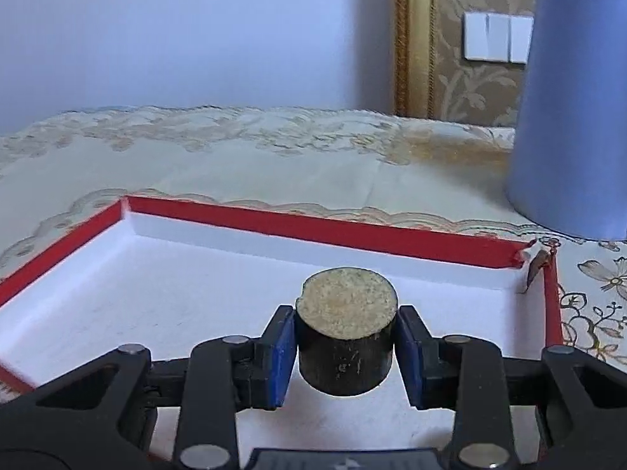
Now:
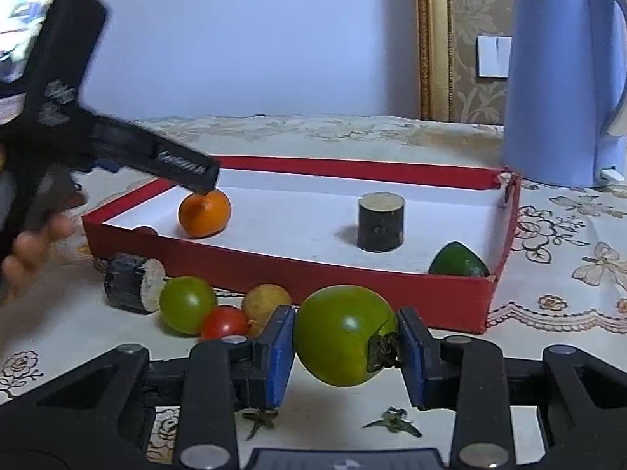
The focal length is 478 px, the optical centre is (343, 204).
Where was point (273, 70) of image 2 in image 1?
[227, 47]
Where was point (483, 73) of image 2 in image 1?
[469, 55]
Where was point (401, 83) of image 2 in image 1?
[373, 64]
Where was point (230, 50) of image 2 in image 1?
[179, 24]
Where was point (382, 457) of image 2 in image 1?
on the gripper
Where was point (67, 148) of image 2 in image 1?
out of view
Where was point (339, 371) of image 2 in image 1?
moved
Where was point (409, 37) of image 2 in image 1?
[384, 10]
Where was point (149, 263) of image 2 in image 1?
hidden
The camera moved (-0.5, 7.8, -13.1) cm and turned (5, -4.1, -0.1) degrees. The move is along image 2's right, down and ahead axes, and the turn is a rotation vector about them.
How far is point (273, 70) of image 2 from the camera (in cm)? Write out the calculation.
Match in image 1: (227, 47)
Lens distortion: too large to triangulate
Depth by eye ≈ 113.4 cm
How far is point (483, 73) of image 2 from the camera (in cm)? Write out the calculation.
Match in image 1: (469, 55)
Lens distortion: too large to triangulate
Depth by eye ≈ 97.9 cm
